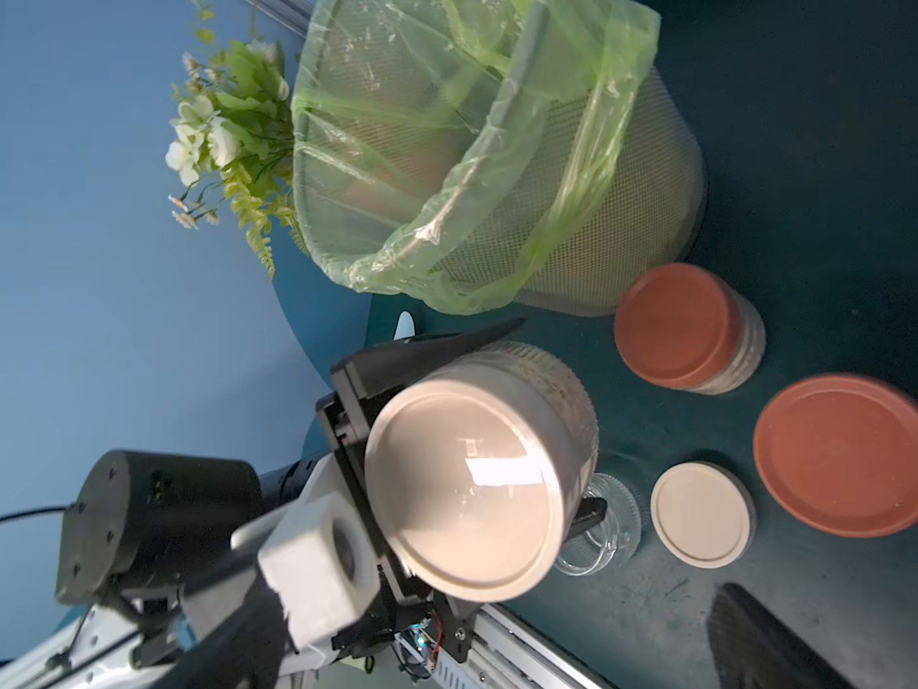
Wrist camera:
Question: I'd like the distance from the camera to the beige lid at pixel <465, 445>. Say it as you would aloud.
Answer: fifteen centimetres

